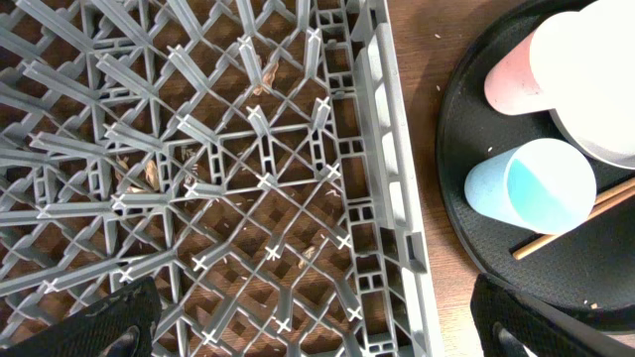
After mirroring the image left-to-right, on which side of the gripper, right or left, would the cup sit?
left

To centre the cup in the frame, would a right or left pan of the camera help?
right

